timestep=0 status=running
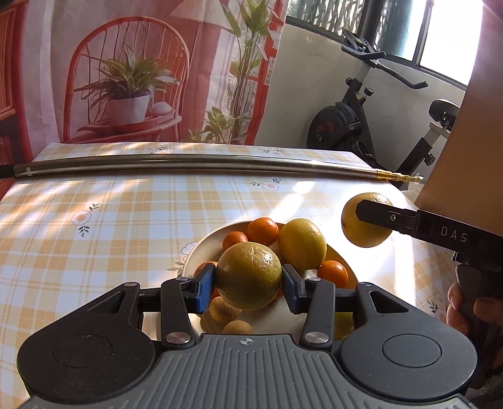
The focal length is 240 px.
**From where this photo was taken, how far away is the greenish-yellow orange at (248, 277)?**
4.9 in.

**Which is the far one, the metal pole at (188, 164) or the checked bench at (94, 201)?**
I'd go with the metal pole.

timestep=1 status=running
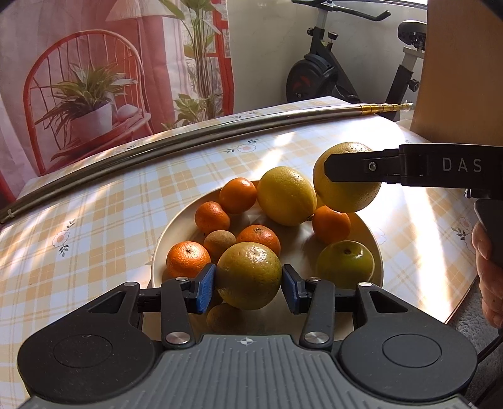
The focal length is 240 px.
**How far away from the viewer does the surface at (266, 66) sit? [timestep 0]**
Approximately 36.8 in.

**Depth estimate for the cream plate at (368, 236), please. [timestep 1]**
Depth: 7.6 in.

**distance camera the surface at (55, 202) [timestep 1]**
It's roughly 12.1 in from the lens.

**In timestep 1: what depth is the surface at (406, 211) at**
Close to 9.9 in.

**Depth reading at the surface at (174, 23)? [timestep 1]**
Looks like 23.8 in.

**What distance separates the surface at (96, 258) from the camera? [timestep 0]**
It's about 9.0 in away.

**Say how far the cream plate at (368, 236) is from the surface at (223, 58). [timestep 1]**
That's roughly 40.1 in.

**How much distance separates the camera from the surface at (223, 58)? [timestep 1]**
Somewhere near 34.9 in.

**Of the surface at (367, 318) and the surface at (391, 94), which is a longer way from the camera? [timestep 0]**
The farther one is the surface at (391, 94).

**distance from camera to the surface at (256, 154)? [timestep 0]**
20.9 in, roughly.

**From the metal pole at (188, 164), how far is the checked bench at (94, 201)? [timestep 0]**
Around 7.0 in.

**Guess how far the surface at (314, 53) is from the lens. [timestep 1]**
Around 41.7 in.

